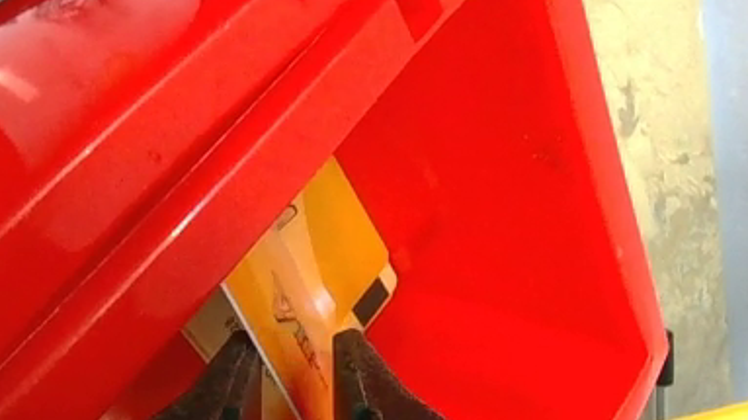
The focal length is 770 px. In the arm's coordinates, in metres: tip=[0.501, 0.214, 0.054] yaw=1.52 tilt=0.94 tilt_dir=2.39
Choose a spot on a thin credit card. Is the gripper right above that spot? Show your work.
Thin credit card: at (282, 301)
Spot straight below the gripper: (296, 343)
Gap right in the image ≈ -0.002 m
Gap up in the image ≈ 0.008 m
Image right, in the arm's axes = (cos(yaw), sin(yaw)) = (cos(1.52), sin(1.52)) = (0.051, 0.999)
Image up, in the arm's axes = (-sin(yaw), cos(yaw)) = (-0.999, 0.051)
Move = gap right × image right + gap up × image up = -0.002 × (0.051, 0.999) + 0.008 × (-0.999, 0.051) = (-0.008, -0.002) m
Target = tip + move = (0.501, 0.214) + (-0.008, -0.002) = (0.493, 0.212) m
Distance to move = √((-0.008)² + (-0.002)²) = 0.008 m
Lined up (within 0.02 m)? 0.008 < 0.02, so yes
